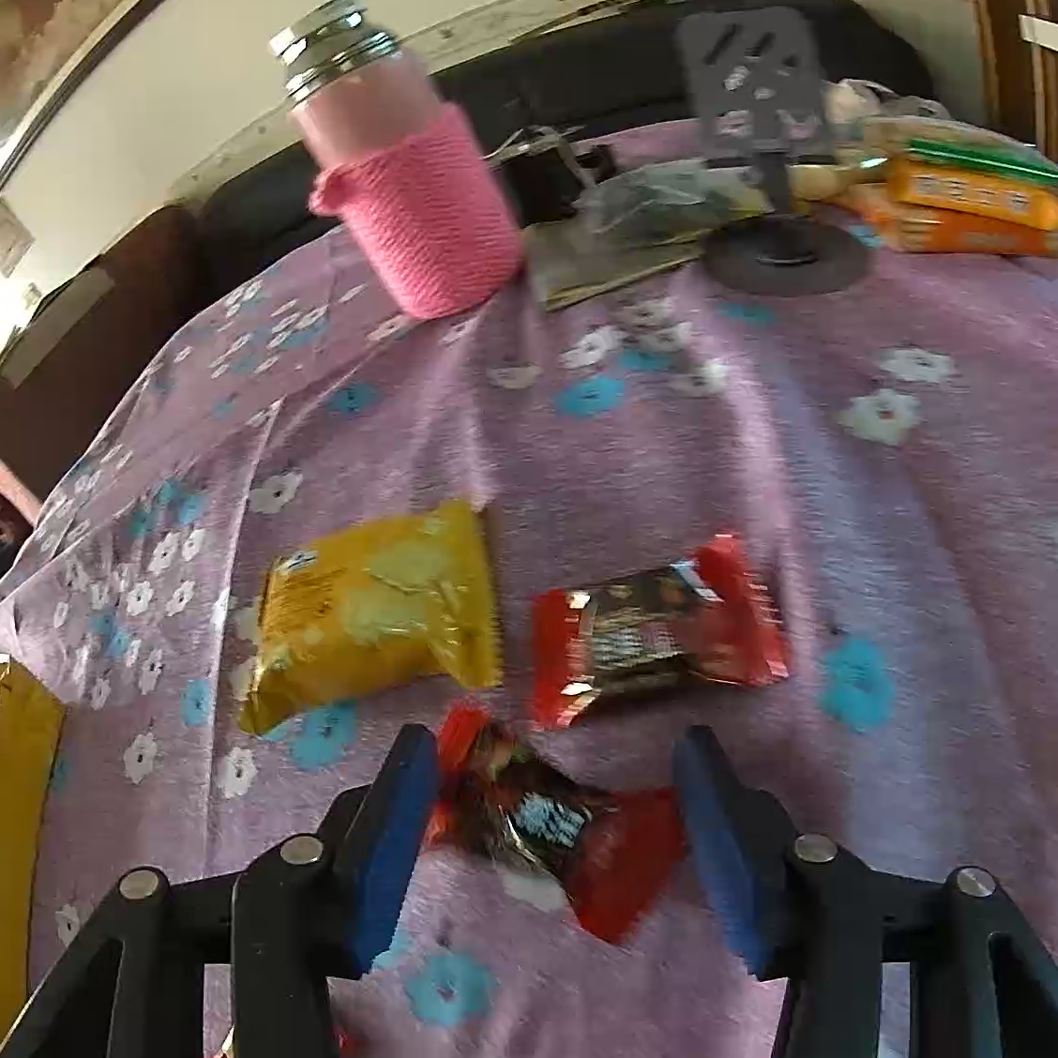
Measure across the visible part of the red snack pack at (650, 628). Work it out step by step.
Actual size: about 6.1 cm
Edge pixels: (533, 653), (772, 603)
Size in the image = sqrt((772 - 533)^2 + (653 - 603)^2) = 244 px
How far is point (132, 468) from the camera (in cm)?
34.8
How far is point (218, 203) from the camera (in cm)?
111.4
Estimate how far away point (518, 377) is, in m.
0.218
